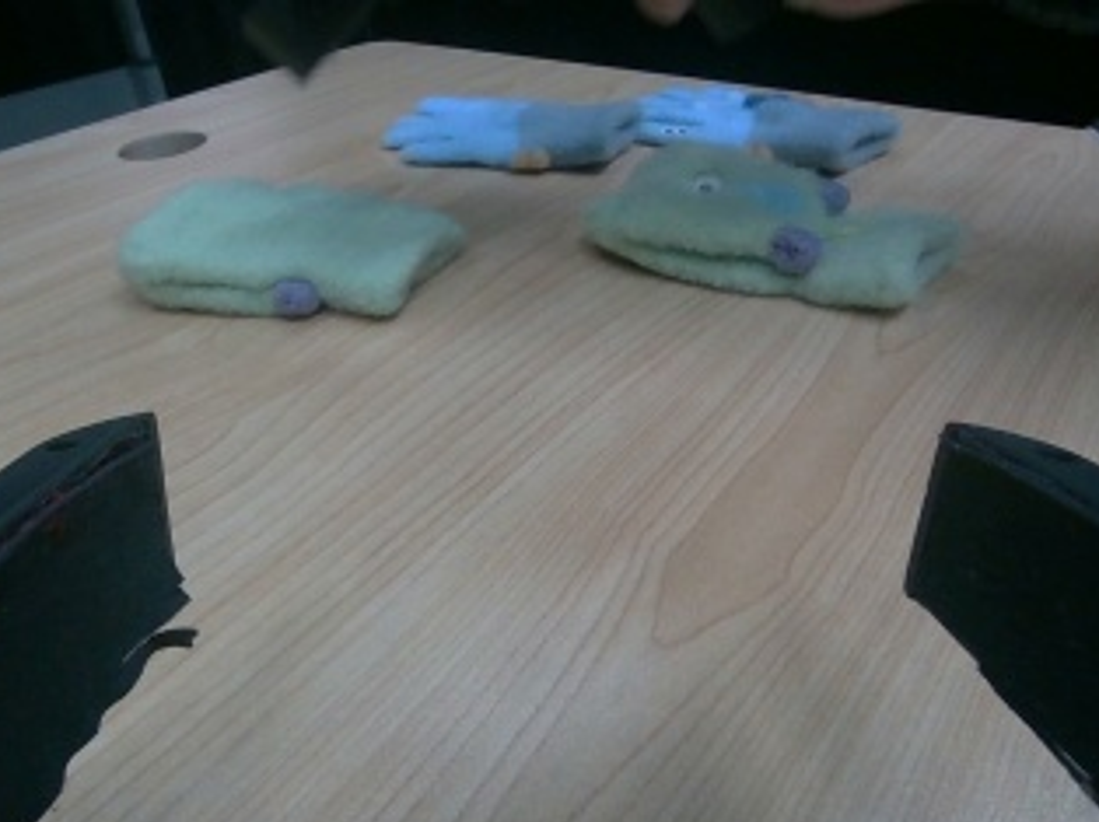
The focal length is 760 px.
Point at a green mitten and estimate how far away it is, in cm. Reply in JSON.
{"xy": [250, 250], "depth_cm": 26.2}
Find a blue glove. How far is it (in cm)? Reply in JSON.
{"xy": [516, 134], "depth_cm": 36.7}
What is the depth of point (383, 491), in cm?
19.0
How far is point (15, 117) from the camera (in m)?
1.57
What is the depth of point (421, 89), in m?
0.49
